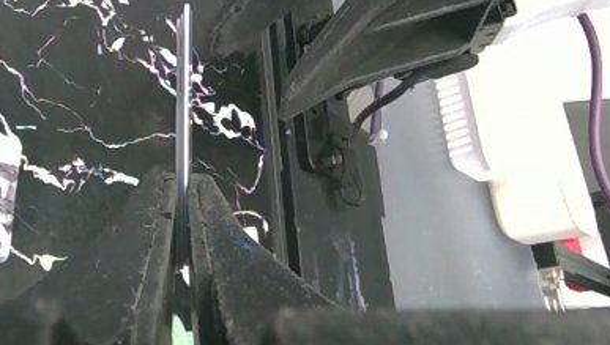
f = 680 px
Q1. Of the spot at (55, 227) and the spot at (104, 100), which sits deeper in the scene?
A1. the spot at (104, 100)

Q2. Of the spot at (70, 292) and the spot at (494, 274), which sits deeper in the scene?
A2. the spot at (494, 274)

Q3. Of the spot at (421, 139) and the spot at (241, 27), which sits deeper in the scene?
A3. the spot at (421, 139)

